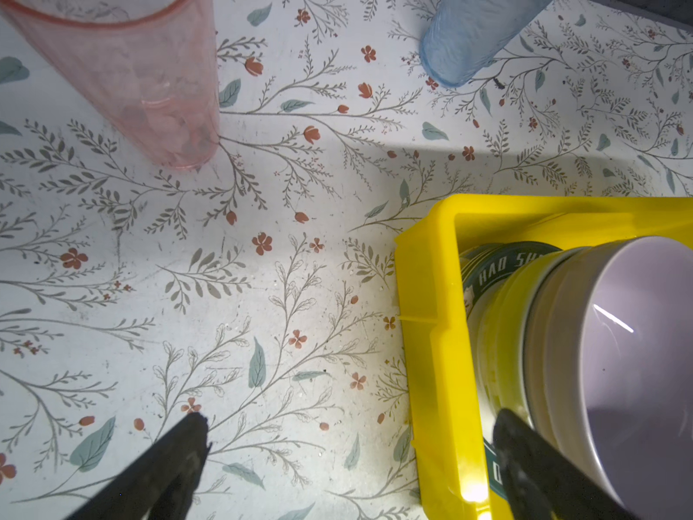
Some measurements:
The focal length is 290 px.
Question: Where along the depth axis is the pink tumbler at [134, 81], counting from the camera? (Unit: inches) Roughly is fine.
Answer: approx. 5 in

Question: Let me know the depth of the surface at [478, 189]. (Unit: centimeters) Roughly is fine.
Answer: approx. 31 cm

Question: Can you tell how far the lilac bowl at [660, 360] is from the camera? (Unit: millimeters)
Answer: approx. 200 mm

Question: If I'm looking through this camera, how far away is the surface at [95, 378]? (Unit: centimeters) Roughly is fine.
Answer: approx. 20 cm

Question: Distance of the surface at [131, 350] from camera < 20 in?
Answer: yep

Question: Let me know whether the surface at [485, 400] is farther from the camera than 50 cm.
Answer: nope

